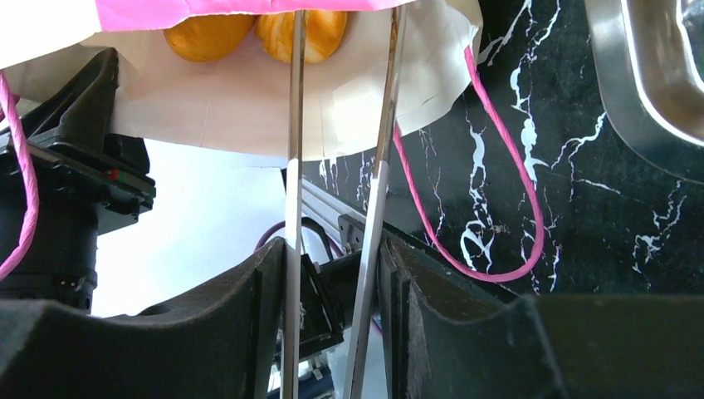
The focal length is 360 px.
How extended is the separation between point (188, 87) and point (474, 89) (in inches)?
7.01

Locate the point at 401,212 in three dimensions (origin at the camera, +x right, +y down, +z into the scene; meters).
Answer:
(0.040, 0.007, 0.294)

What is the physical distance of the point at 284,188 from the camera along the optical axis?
0.625 m

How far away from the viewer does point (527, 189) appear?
0.174 meters

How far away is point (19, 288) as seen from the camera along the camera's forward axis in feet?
0.523

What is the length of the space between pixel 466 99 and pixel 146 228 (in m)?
0.507

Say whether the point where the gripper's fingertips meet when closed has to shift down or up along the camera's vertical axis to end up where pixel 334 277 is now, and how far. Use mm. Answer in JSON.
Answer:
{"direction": "down", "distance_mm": 46}

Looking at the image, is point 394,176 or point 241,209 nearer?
point 394,176

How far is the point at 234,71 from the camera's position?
0.249 m

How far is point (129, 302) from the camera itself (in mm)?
544

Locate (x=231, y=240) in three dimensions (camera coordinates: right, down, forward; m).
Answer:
(-0.202, 0.062, 0.599)

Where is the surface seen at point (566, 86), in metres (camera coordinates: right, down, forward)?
(0.086, -0.047, 0.144)

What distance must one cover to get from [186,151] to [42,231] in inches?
15.01

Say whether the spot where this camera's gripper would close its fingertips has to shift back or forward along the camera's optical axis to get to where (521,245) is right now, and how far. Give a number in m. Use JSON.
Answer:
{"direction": "forward", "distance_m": 0.039}

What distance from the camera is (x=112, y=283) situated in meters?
0.528

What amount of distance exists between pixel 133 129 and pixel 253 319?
0.545 feet

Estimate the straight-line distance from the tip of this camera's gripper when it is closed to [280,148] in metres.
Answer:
0.110

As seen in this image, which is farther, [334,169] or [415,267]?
[334,169]

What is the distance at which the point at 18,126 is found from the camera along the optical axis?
0.493 feet

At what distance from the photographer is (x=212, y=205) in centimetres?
57.1

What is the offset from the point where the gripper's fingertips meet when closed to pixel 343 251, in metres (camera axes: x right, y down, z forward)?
(-0.003, 0.041, 0.285)

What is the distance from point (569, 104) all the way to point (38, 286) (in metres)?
0.247

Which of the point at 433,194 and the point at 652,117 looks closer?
the point at 652,117

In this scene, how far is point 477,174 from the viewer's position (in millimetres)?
204

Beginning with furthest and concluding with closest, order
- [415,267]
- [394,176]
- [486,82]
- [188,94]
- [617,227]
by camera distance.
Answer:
[394,176] → [188,94] → [486,82] → [617,227] → [415,267]

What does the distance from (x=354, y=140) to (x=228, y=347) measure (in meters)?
0.179

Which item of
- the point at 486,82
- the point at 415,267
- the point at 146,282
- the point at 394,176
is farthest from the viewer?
the point at 146,282
